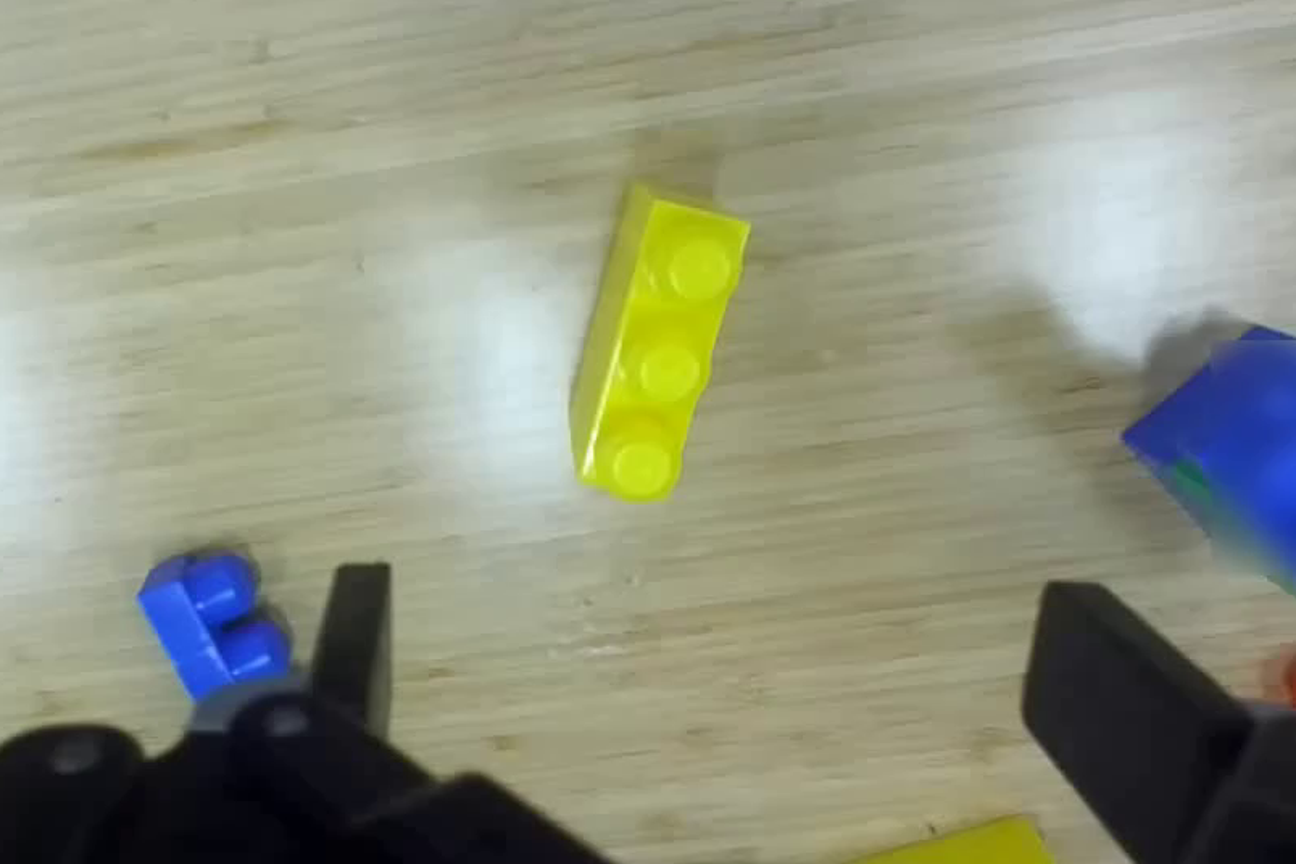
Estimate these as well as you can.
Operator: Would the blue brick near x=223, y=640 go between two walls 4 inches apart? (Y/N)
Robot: Y.
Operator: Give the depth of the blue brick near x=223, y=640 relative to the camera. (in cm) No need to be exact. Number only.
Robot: 47
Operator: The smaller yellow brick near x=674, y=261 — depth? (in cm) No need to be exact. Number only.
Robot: 35
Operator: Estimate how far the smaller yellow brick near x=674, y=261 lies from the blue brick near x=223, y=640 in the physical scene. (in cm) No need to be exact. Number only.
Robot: 24
